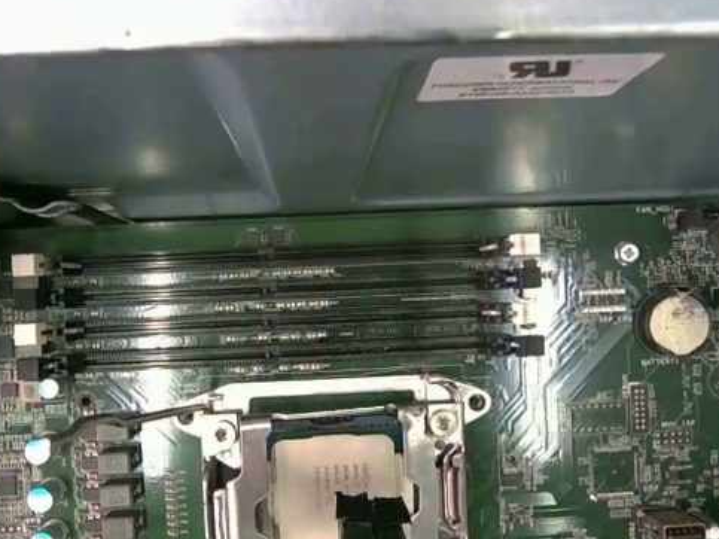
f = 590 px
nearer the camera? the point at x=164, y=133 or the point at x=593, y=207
The point at x=164, y=133.
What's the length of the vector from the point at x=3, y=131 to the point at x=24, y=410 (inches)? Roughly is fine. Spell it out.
Five inches.
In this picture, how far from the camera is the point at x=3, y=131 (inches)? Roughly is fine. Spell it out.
Four inches.
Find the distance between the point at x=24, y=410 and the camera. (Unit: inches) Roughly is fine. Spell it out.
Seven inches.
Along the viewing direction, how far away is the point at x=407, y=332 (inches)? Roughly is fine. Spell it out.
Eight inches.
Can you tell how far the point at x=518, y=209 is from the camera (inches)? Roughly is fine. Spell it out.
Eight inches.
